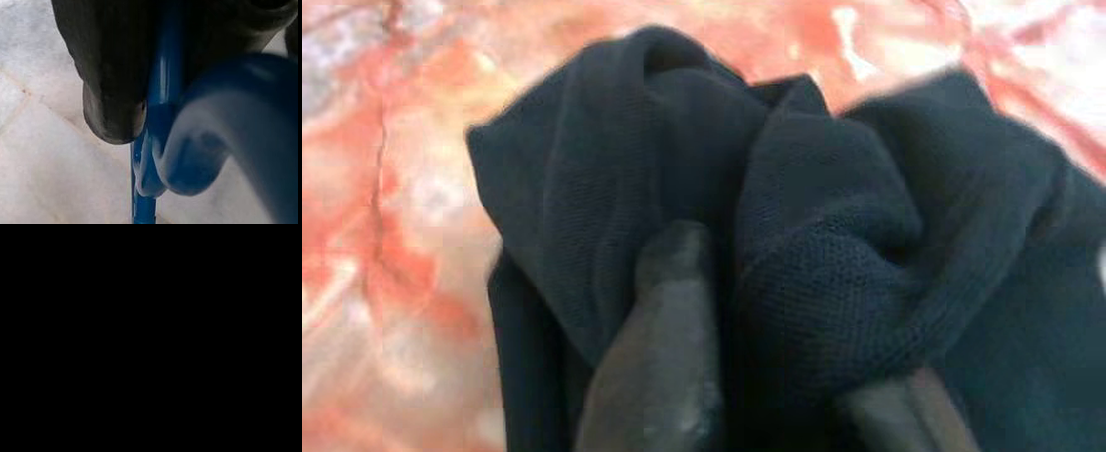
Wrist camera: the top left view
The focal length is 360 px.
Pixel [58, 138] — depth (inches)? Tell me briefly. Pixel [58, 138] sits about 24 in away.
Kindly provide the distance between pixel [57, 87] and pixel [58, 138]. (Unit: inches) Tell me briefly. roughly 3 in
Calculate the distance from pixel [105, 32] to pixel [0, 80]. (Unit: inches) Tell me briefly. That's roughly 24 in.
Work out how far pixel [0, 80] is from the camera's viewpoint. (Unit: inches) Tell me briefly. Maybe 24 in.
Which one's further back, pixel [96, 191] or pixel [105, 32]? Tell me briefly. Pixel [96, 191] is further away.
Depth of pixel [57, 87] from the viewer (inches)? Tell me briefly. Approximately 24 in.
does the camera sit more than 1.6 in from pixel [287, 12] Yes.
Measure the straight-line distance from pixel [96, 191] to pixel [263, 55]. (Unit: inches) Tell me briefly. Somewhere around 23 in.
